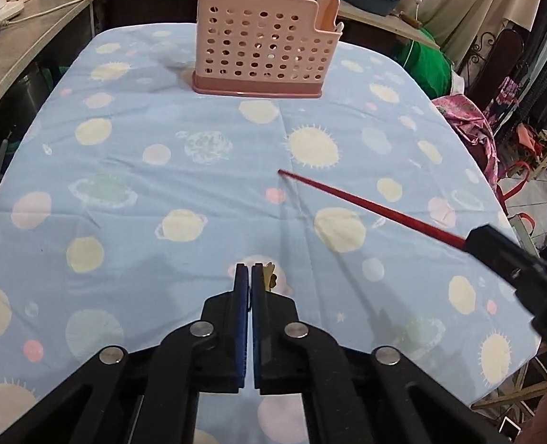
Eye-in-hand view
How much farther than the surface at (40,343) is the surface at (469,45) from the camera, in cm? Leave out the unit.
88.0
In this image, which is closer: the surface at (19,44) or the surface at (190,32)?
surface at (19,44)
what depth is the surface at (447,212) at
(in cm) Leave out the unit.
32.8
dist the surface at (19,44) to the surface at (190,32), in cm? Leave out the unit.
32.1
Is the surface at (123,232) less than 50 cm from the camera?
Yes
